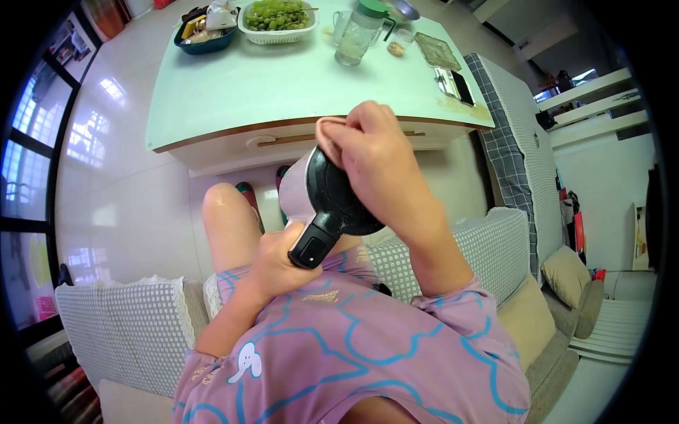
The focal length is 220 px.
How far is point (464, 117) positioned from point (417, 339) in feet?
2.54

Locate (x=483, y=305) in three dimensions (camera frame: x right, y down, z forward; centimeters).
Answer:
(20.5, 11.6, 22.1)

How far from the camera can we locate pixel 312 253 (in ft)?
0.77

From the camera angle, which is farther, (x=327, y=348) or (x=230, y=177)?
(x=230, y=177)

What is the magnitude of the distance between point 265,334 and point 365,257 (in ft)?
1.11

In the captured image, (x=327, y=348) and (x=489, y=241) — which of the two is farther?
(x=489, y=241)

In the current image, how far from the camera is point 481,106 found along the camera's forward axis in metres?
0.66

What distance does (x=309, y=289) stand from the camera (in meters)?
0.36

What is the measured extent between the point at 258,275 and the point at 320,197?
12.6 cm

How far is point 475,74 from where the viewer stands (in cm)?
85.7

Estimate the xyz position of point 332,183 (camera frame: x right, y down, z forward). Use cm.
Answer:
(0.2, -4.0, 24.0)

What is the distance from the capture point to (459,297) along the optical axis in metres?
0.25

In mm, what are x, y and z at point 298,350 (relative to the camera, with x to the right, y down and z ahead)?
(-35, 145, 205)

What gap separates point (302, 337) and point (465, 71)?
1.11m

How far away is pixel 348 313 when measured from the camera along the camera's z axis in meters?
0.26

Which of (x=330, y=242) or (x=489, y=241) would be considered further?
(x=489, y=241)

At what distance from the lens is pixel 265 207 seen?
2.922 feet

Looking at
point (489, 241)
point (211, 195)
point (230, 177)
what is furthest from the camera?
point (230, 177)

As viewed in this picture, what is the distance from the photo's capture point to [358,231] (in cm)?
25.6

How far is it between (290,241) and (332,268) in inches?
9.97

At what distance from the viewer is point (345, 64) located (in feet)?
1.73

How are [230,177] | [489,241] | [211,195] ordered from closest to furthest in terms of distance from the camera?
[211,195] < [489,241] < [230,177]

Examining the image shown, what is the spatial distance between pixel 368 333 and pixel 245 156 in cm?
78.3
